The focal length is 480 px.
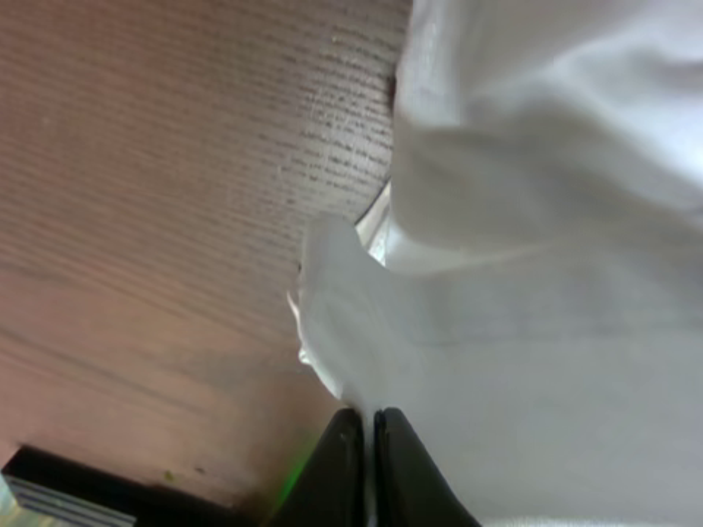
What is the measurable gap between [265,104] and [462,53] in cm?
6.1

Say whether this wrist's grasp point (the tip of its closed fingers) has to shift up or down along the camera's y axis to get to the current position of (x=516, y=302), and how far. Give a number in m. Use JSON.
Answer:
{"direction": "up", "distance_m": 0.020}

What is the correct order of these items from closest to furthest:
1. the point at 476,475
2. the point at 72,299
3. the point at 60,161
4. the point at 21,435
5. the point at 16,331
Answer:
the point at 60,161 → the point at 476,475 → the point at 72,299 → the point at 16,331 → the point at 21,435

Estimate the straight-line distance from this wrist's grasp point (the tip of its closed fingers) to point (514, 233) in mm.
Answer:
84

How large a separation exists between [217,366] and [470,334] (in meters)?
0.131

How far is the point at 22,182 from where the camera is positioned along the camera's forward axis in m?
0.194

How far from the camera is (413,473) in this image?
0.220 feet

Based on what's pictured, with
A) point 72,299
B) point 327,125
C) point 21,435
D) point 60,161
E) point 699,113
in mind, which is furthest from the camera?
point 21,435

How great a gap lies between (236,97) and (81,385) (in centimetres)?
22.0

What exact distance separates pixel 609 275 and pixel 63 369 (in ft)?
0.933

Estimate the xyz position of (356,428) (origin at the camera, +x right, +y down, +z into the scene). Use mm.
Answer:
(1, 30, 85)

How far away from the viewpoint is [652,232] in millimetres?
137

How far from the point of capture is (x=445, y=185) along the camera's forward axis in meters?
0.143

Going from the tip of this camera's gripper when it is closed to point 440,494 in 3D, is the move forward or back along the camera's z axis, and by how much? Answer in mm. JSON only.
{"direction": "back", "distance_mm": 33}

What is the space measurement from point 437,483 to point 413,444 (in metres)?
0.012

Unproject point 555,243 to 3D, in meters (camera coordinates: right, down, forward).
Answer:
(0.064, -0.006, 0.147)

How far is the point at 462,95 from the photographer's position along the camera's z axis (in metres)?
0.127

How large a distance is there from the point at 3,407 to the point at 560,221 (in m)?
0.367

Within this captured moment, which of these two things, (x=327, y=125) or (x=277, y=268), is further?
(x=277, y=268)

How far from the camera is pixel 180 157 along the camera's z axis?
0.168m

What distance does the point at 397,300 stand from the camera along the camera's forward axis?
6.86 inches

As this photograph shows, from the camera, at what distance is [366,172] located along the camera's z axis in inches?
6.06

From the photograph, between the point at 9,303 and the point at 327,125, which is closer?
the point at 327,125

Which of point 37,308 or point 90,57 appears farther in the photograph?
point 37,308

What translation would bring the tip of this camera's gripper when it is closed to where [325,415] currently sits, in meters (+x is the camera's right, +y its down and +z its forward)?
(-0.016, 0.043, 0.148)

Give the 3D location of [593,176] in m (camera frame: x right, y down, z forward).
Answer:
(0.069, -0.025, 0.131)

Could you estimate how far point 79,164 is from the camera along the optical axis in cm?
18.1
